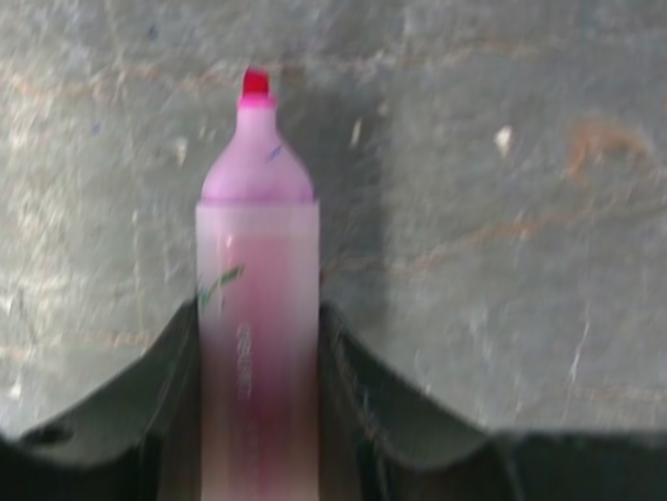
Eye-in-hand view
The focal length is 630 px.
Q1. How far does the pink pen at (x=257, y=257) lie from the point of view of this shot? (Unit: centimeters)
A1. Around 12.4 centimetres.

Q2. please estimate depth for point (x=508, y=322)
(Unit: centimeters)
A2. Around 15.8 centimetres.

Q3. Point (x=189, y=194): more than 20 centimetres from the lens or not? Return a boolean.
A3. False

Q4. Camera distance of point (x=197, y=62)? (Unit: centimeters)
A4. Around 13.3 centimetres.

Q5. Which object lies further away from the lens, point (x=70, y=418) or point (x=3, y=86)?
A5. Point (x=3, y=86).

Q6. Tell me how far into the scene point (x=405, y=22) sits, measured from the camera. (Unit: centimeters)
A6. Around 13.5 centimetres.

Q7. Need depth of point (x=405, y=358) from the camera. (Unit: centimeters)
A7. Around 15.9 centimetres.

